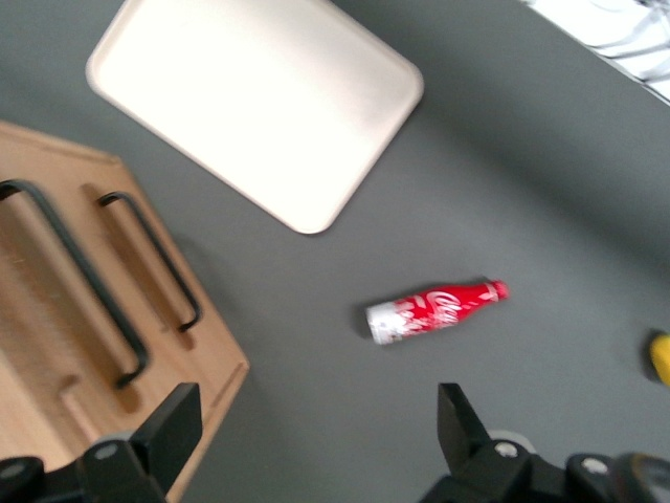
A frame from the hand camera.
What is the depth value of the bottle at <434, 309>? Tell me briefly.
Roughly 53.2 centimeters.

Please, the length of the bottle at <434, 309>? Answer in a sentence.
I'd put the bottle at <434, 309> at 19.6 centimeters.

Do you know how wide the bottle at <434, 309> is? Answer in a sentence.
That'd be about 5.4 centimeters.

